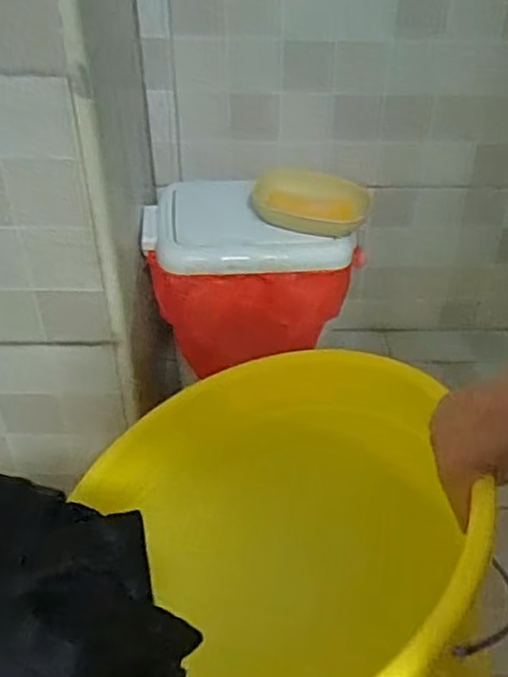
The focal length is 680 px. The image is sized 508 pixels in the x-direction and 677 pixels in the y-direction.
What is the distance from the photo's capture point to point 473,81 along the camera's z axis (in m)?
1.010

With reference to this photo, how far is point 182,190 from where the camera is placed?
934 mm

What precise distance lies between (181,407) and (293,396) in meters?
0.110

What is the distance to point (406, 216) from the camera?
1114 mm

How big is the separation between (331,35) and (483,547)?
727 millimetres

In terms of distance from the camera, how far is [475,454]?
482 mm

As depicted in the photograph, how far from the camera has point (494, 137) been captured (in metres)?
1.028

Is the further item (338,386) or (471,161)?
(471,161)

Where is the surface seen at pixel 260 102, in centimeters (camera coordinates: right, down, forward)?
(0.9, -34.6, 98.8)

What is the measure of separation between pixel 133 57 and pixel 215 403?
0.543m

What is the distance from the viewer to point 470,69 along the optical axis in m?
0.988

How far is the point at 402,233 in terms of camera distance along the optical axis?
3.743 feet

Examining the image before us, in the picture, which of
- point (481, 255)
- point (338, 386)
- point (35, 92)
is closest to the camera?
point (35, 92)

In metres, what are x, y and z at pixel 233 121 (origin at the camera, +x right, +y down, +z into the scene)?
(-0.031, -0.327, 1.016)

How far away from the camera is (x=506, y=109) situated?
101.6 centimetres

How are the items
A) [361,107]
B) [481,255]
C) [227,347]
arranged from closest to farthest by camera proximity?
1. [227,347]
2. [361,107]
3. [481,255]

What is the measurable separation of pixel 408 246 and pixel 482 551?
0.772m

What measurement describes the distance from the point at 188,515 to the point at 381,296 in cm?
65.3

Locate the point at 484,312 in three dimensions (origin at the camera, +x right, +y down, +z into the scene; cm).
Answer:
(43.0, -4.8, 125.4)

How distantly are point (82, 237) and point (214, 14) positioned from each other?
1.450 feet

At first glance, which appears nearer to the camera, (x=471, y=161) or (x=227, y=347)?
(x=227, y=347)

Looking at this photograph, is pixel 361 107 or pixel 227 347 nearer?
pixel 227 347

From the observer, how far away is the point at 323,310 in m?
0.882
